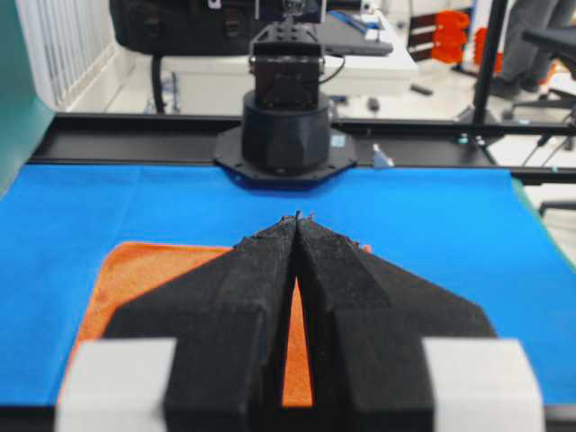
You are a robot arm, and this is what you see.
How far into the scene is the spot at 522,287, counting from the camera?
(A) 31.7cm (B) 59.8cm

(B)

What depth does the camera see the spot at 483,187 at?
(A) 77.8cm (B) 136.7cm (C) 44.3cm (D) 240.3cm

(A)

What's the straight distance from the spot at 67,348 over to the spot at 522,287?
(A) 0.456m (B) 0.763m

(A)

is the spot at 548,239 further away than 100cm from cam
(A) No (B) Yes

(A)

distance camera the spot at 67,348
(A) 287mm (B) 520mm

(B)

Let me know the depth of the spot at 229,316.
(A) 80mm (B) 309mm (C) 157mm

(A)

